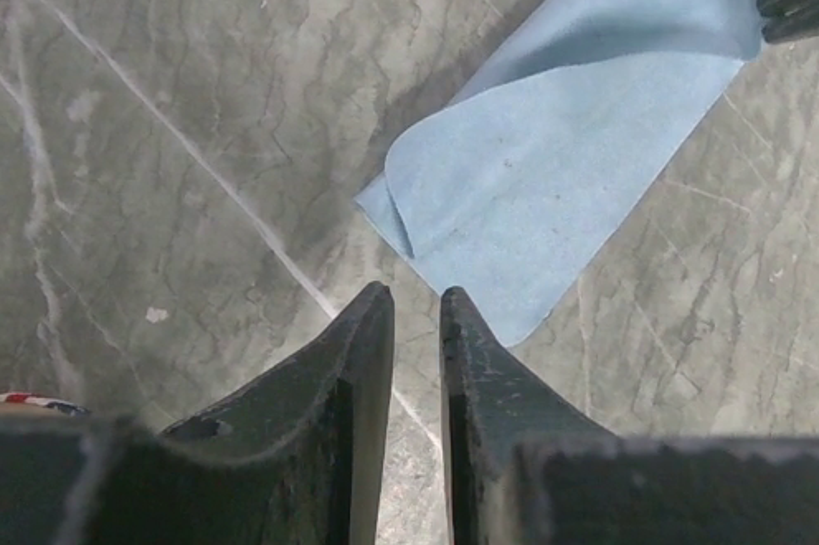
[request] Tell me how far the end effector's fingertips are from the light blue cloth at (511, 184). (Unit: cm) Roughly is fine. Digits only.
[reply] 7
